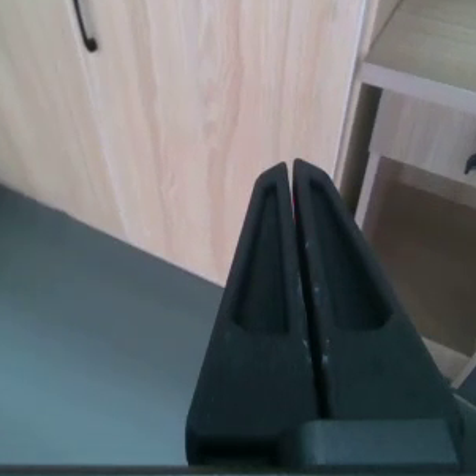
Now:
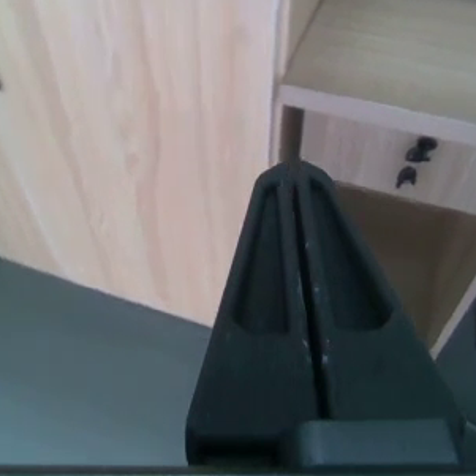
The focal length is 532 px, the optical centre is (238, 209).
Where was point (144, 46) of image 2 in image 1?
[238, 17]
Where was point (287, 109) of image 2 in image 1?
[365, 87]
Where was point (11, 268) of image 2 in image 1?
[77, 227]
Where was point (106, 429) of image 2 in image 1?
[152, 385]
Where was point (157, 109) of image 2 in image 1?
[240, 79]
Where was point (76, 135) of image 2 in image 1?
[160, 99]
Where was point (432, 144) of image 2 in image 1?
out of view
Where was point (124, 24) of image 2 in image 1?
out of view
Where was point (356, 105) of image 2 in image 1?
[434, 88]
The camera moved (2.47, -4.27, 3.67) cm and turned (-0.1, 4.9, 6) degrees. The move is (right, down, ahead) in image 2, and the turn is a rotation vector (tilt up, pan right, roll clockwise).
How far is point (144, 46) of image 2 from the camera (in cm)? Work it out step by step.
In image 1: (238, 17)
Lens distortion: small
With the camera's turn undone = (238, 17) rotated by (0.1, -4.9, -6) degrees = (172, 18)
Shift in x = 172 - 144 = 28 px
Pixels from centre = 172 - 238 = -66 px
Depth = (focal length * move right - pixels from centre * move ahead) / shift = (532 * 2.47 - (-66) * 3.67) / 28 = (1314.04 - (-242.22)) / 28 = 1556.26 / 28 = 55.6 cm
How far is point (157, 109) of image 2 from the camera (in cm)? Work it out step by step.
In image 1: (240, 79)
Lens distortion: small
With the camera's turn undone = (240, 79) rotated by (0.1, -4.9, -6) degrees = (181, 80)
Shift in y = 80 - 109 = -29 px
Pixels from centre = 80 - 209 = -129 px
Depth = (focal length * move down - pixels from centre * move ahead) / shift = (532 * (-4.27) - (-129) * 3.67) / (-29) = (-2271.64 - (-473.43)) / (-29) = -1798.21 / (-29) = 62.0 cm
